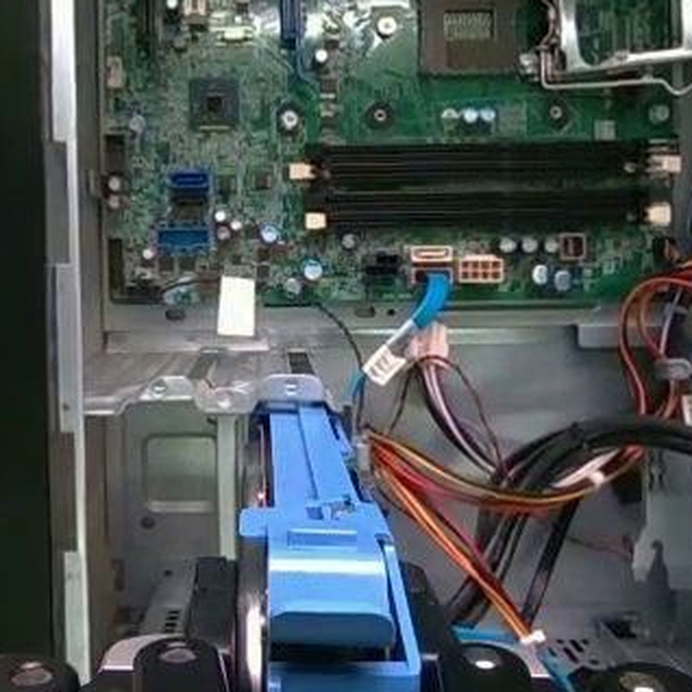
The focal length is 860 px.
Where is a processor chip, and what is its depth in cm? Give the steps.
Location: (464, 16)
Endpoints: (421, 26), (514, 26)
Size in pixels = 514 − 421 = 93 px
Actual size ≈ 3.9 cm
Distance from the camera = focal length × actual size ÷ size in pixels = 860 × 3.9 ÷ 93 = 36.1 cm
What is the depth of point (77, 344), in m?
0.225
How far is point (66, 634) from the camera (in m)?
0.227
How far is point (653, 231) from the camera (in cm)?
36.6
